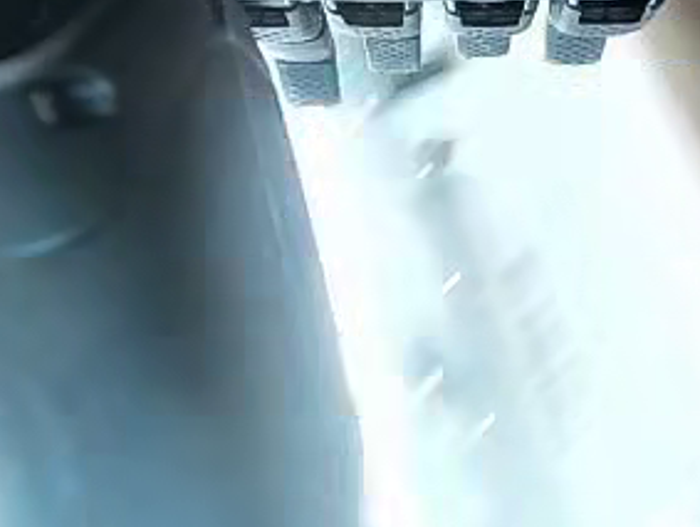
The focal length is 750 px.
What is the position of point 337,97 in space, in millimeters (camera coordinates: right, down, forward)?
(-2, -29, 129)

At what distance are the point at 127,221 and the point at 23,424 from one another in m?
0.018

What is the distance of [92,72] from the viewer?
0.051m

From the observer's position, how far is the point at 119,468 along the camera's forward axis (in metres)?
0.063

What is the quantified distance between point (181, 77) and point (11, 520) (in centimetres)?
3.7

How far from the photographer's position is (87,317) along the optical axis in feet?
0.185

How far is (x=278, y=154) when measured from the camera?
0.229 feet

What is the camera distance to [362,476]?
0.093 metres

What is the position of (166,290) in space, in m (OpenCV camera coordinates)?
(-0.014, 0.002, 0.059)

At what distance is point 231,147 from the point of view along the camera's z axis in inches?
2.47

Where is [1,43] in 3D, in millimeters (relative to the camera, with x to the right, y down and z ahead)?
(-22, -14, 51)

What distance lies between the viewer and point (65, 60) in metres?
0.050

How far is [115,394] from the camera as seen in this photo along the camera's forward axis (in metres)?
0.060

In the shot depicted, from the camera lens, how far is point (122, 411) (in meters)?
0.061
